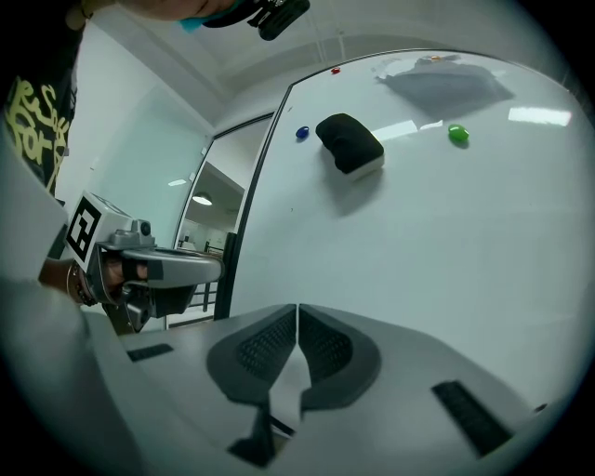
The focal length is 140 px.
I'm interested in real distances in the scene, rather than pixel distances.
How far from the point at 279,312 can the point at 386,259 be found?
0.112 metres

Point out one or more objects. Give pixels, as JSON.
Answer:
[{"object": "eraser", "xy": [349, 144]}]

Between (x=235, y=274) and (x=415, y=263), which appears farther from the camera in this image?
(x=235, y=274)

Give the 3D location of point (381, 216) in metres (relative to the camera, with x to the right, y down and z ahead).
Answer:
(0.094, -0.025, 0.141)

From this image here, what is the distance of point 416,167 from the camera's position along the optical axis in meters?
0.129

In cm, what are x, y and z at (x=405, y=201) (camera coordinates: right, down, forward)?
(12.0, -4.1, 13.0)

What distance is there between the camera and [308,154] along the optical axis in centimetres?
24.2

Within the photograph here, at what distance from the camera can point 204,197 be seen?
1364 millimetres

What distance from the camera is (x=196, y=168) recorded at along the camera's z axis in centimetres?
121.5

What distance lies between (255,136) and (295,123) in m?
1.433

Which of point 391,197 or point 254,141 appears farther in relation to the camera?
point 254,141

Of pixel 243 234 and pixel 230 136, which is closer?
pixel 243 234

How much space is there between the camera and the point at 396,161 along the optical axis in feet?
0.477

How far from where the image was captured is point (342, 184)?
0.182 meters

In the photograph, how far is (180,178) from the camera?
1.097 metres

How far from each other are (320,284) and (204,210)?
5.473ft

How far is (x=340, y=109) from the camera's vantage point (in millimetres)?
237

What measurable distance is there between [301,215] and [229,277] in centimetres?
17.6
